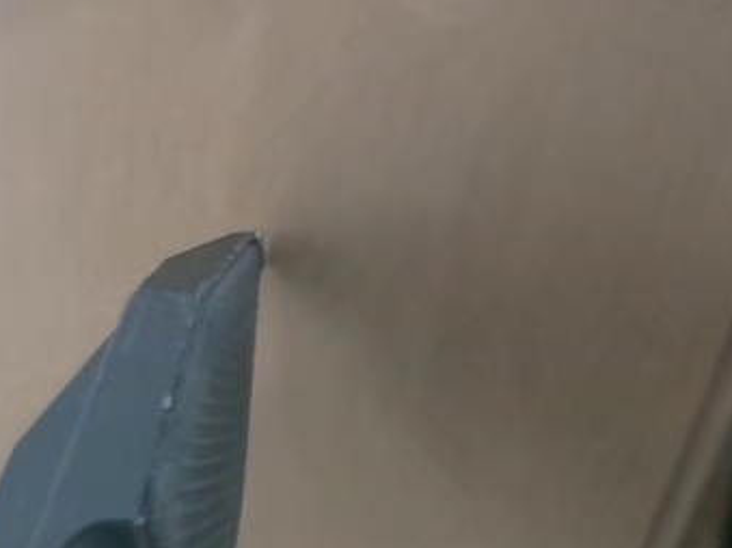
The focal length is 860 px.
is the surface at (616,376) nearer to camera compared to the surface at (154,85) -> yes
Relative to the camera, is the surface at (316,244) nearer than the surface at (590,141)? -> no
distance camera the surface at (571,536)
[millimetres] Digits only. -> 83
